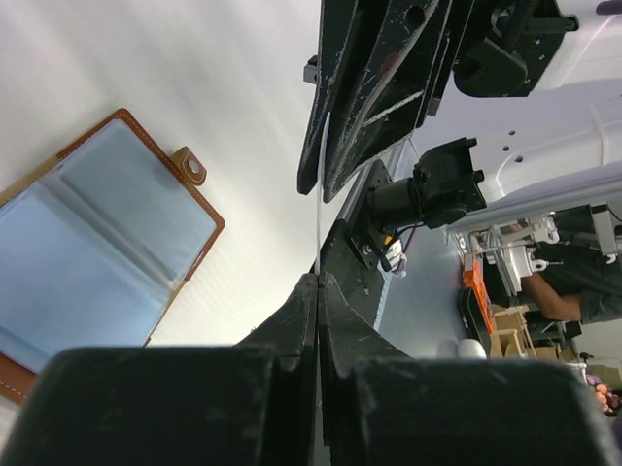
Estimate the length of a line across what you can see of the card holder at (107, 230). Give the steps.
True size ≈ 10.3 cm
Edges: (27, 176), (145, 341)
Size in the image = √((145 − 27)² + (341 − 176)²) = 203 px
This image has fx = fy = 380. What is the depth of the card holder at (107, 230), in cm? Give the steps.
Depth = focal length × true size ÷ size in the image = 380 × 10.3 ÷ 203 = 19.3 cm
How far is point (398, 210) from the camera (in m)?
0.484
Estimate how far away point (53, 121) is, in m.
0.204
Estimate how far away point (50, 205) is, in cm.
18.6
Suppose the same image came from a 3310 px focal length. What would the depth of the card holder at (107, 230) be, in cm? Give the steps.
Depth = focal length × true size ÷ size in the image = 3310 × 10.3 ÷ 203 = 167.9 cm
